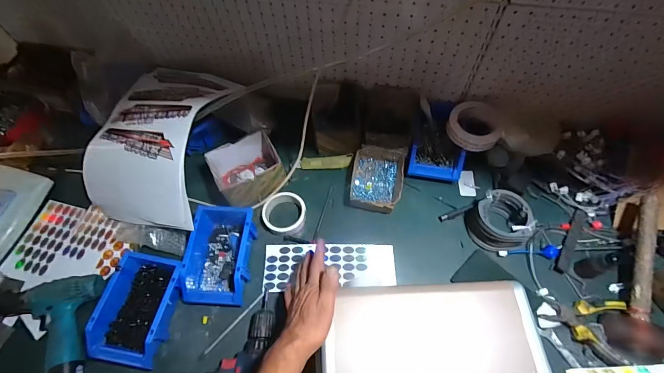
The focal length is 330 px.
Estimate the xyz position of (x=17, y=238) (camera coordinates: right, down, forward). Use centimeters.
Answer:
(-69.6, 11.4, 72.0)

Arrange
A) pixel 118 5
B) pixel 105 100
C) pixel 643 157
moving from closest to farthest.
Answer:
pixel 643 157 → pixel 118 5 → pixel 105 100

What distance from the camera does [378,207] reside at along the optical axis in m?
0.686

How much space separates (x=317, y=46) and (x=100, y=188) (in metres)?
0.572

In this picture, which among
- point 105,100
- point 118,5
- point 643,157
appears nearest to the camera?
point 643,157

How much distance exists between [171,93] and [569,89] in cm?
83.0

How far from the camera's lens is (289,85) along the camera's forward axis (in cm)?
80.3

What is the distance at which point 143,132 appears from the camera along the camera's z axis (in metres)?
0.660

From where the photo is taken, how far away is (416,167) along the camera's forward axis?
73.4 centimetres

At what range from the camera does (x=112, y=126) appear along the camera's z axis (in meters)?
0.715

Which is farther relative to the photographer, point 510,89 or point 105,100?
point 105,100

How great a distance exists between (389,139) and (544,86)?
33.6cm

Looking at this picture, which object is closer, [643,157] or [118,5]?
[643,157]

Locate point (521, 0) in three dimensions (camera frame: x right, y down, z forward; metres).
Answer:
(0.314, -0.308, 0.539)

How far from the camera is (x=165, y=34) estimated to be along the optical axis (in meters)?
0.771

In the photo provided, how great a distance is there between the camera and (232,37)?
0.738m

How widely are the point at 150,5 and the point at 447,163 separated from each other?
2.431ft

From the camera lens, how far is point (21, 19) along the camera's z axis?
835mm

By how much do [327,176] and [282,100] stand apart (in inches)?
9.03

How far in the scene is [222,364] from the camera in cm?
57.5

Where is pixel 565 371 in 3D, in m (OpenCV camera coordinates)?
(0.412, 0.326, 0.574)

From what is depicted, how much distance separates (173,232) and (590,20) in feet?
2.839

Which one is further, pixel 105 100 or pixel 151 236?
pixel 105 100
